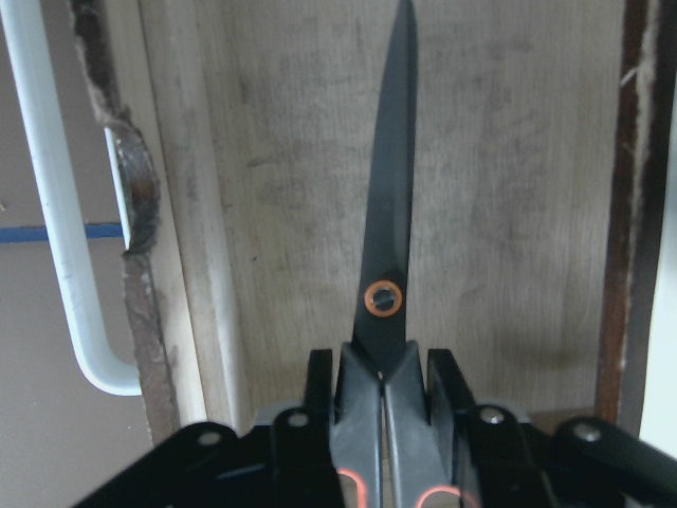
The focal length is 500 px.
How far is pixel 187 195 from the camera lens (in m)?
0.17

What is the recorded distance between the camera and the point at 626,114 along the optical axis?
136mm

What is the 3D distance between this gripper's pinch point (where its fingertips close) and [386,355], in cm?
2.1

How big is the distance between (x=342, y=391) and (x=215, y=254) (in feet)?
0.27

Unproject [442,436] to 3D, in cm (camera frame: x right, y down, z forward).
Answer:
(2.6, 4.9, 13.3)

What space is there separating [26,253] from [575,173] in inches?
12.97

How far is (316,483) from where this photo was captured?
80 mm

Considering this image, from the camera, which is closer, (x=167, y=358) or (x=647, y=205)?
(x=647, y=205)

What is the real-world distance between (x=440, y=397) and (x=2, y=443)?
1.188 ft

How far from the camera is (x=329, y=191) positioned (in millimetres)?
215

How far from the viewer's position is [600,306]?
235 millimetres

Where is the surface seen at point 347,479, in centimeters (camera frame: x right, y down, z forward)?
(0.0, 6.9, 15.1)

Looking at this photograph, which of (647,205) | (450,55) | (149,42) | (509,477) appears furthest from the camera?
(450,55)

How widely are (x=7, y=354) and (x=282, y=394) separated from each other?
224 millimetres

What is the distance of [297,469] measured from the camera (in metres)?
0.08

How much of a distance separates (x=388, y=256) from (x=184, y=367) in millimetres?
83

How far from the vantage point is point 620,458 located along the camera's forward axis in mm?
94

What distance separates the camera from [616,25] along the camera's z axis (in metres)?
0.20

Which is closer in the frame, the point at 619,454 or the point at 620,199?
the point at 619,454

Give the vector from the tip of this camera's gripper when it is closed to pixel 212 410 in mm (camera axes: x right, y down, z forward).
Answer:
(-62, 20, 27)

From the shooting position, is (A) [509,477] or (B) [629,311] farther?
(B) [629,311]

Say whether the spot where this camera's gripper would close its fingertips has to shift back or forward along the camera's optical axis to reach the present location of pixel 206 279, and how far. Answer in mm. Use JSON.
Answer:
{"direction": "forward", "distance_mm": 25}

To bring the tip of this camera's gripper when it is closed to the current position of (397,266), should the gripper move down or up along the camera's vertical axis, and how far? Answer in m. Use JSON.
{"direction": "up", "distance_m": 0.035}

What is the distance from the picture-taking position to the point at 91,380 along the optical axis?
0.617 ft

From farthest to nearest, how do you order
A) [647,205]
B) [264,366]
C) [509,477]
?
[264,366] → [647,205] → [509,477]

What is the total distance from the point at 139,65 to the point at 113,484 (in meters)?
0.12

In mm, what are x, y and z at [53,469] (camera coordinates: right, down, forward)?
(-216, 159, 361)
